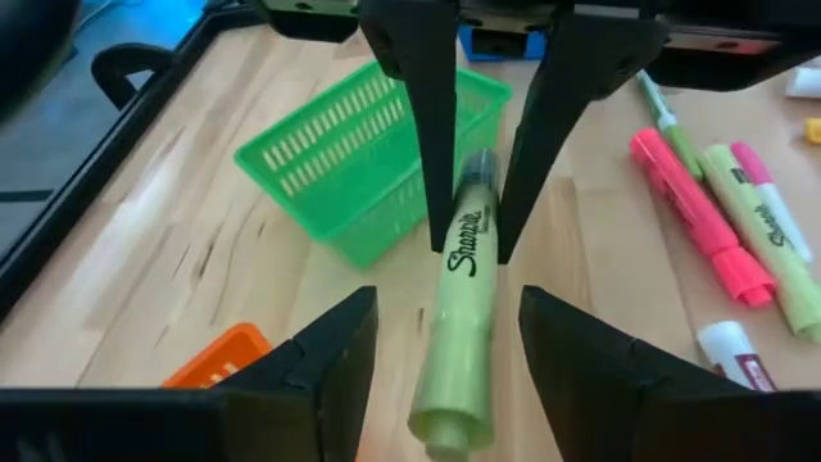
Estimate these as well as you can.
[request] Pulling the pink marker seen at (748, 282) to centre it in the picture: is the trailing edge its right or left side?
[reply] Right.
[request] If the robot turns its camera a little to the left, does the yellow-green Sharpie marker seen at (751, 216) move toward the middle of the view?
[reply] No.
